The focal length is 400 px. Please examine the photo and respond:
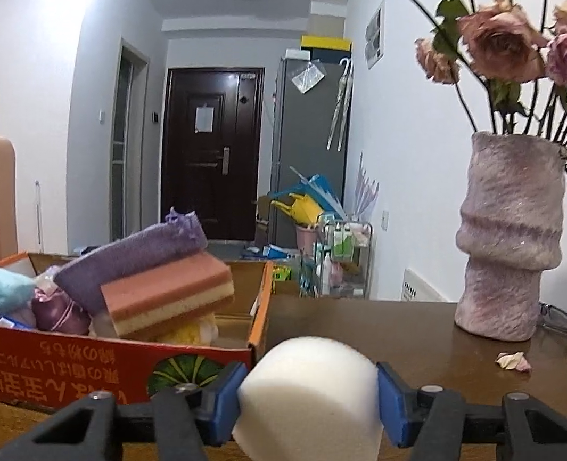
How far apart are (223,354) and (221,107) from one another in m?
4.584

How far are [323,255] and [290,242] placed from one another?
39.25 inches

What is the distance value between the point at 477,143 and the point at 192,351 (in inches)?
15.01

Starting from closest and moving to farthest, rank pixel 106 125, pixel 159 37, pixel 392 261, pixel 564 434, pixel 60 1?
pixel 564 434 < pixel 392 261 < pixel 60 1 < pixel 106 125 < pixel 159 37

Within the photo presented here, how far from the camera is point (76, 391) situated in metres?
0.227

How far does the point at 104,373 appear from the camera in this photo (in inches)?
8.74

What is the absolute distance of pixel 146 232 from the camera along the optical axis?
0.325 meters

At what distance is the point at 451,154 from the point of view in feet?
3.525

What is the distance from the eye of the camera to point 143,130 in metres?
3.915

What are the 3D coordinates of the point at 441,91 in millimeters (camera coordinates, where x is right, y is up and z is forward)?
(497, 460, 1152)

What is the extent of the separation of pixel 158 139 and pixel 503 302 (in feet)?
15.178

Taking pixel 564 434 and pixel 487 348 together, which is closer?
pixel 564 434

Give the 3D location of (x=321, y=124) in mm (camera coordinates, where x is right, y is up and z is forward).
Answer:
(277, 796, 2892)

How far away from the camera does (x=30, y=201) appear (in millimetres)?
2445

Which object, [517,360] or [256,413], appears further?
[517,360]

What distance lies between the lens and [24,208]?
2450 mm

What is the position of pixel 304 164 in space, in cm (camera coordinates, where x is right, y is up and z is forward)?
(15.1, 49.0, 293.8)

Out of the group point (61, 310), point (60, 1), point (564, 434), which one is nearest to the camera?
point (564, 434)

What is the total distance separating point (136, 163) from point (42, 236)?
1559mm

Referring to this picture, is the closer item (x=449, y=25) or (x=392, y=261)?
(x=449, y=25)

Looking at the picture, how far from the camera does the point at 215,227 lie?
471.3 cm

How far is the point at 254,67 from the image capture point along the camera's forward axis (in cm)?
439.5

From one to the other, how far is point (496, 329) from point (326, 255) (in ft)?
5.135
